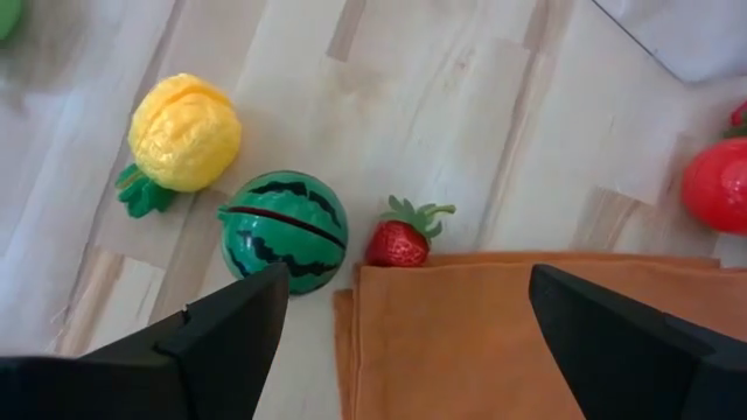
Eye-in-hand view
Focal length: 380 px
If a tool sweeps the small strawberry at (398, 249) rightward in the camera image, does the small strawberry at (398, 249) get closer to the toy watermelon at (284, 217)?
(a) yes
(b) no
(b) no
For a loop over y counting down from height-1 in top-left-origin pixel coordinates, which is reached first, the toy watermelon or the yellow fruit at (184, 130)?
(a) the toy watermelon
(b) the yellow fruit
(a) the toy watermelon
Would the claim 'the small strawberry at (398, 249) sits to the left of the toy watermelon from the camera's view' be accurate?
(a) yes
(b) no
(b) no
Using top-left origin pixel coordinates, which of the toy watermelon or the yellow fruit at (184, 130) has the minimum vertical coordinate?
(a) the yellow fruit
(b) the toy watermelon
(a) the yellow fruit
